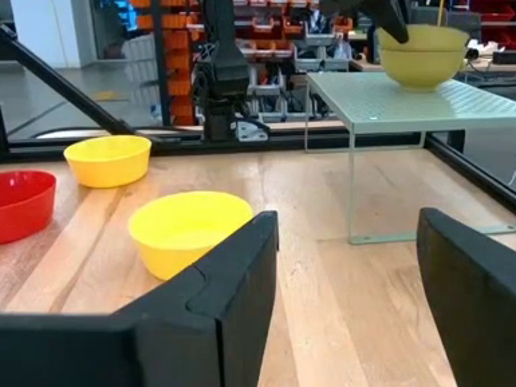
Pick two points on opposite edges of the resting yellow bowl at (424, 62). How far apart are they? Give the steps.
Real span ≈ 10.5 cm
Edges: (381, 57), (463, 57)
Apparent span = 463 - 381 = 82 px
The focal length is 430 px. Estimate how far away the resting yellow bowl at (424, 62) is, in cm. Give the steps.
Depth = focal length * real span / apparent span = 430 * 10.5 / 82 = 55.1 cm
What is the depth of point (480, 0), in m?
3.50
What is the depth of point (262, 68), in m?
2.35
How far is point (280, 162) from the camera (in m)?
0.71
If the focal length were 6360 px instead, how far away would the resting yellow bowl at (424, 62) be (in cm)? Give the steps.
Depth = focal length * real span / apparent span = 6360 * 10.5 / 82 = 814.4 cm
